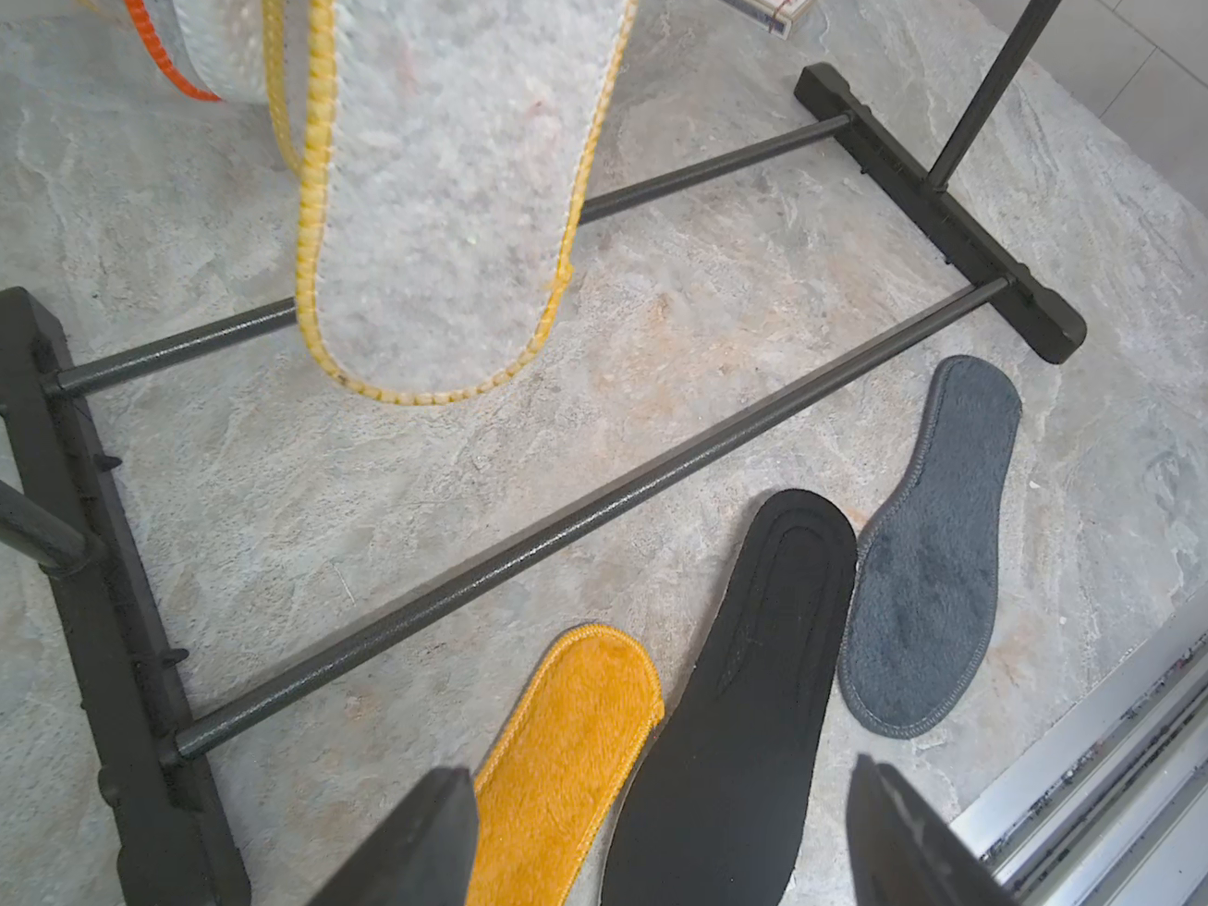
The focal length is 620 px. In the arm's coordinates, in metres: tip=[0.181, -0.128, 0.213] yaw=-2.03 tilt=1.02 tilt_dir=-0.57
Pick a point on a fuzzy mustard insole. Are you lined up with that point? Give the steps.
Fuzzy mustard insole: pixel (589, 712)
Going straight down, the gripper lands at: (579, 811)
Error right in the picture ~ 0.002 m
Error up in the picture ~ 0.038 m
Picture right, in the arm's axes = (cos(yaw), sin(yaw)) = (cos(-2.03), sin(-2.03)) = (-0.443, -0.896)
Picture up, in the arm's axes = (-sin(yaw), cos(yaw)) = (0.896, -0.443)
Move = error right * picture right + error up * picture up = 0.002 * (-0.443, -0.896) + 0.038 * (0.896, -0.443) = (0.033, -0.019) m
Goal = tip + move = (0.181, -0.128) + (0.033, -0.019) = (0.214, -0.147) m
Distance to move = sqrt(0.033**2 + (-0.019)**2) = 0.038 m
Lined up (within 0.02 m)? 0.038 >= 0.02, so no
